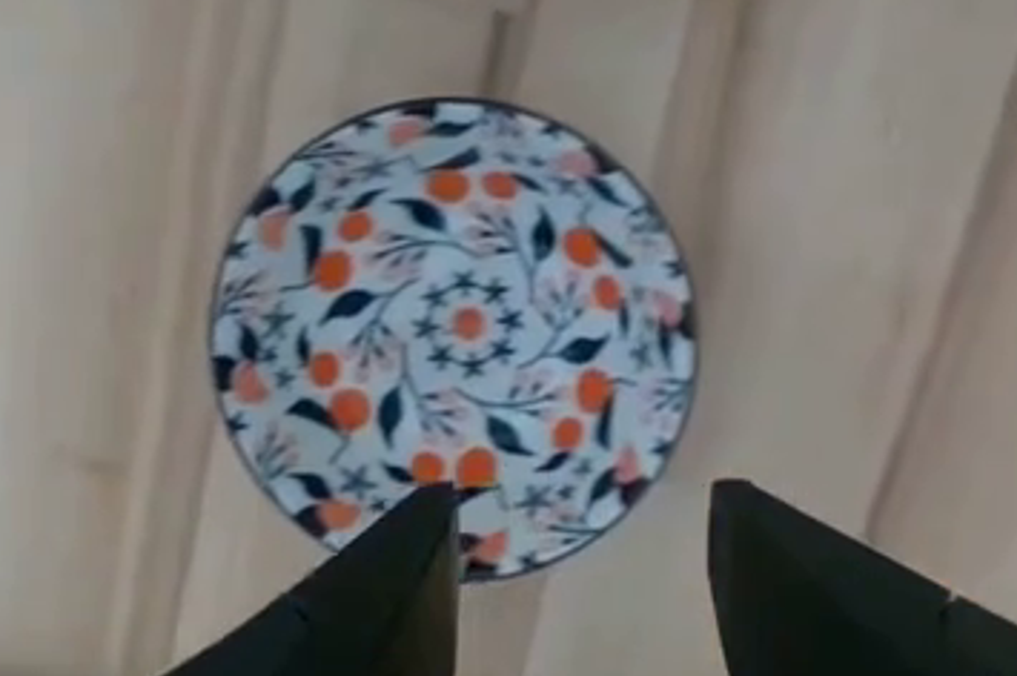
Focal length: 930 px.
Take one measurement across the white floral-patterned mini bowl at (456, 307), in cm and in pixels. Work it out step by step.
True size: about 12.0 cm
Opposite edges: (220, 281), (692, 389)
Size in the image = sqrt((692 - 220)^2 + (389 - 281)^2) = 484 px
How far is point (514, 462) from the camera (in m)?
0.268
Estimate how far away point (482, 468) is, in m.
0.269
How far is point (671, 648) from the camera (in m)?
0.302
